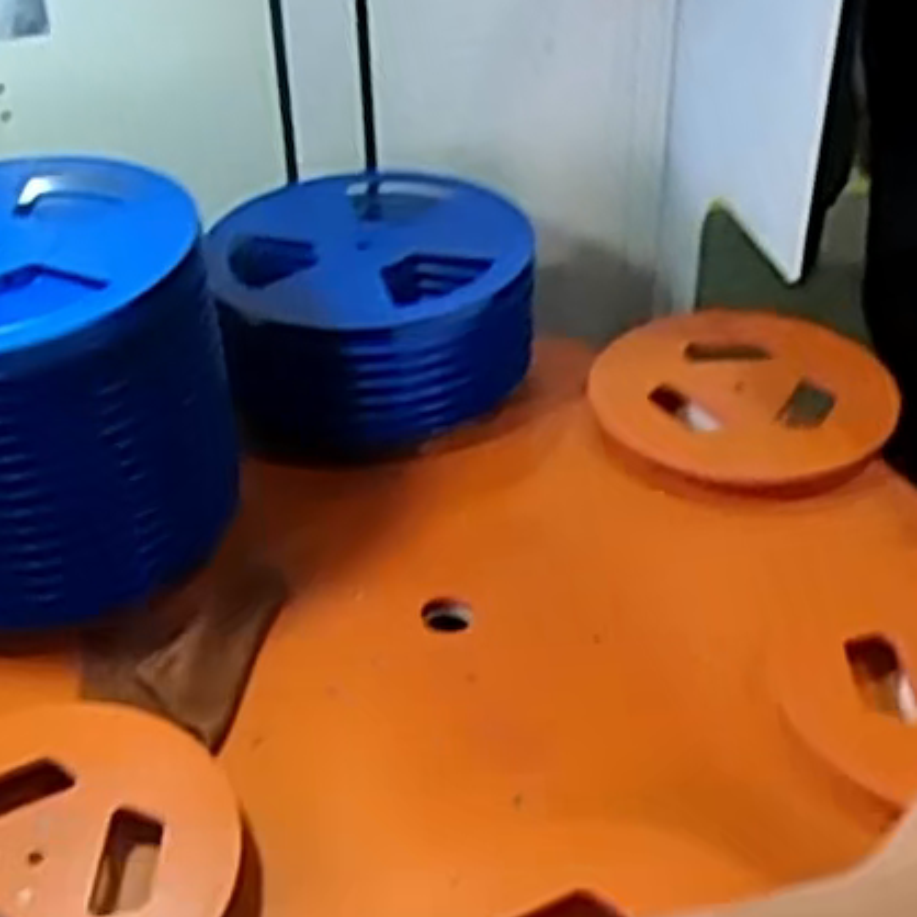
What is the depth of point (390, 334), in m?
1.264
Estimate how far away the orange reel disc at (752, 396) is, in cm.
125.1
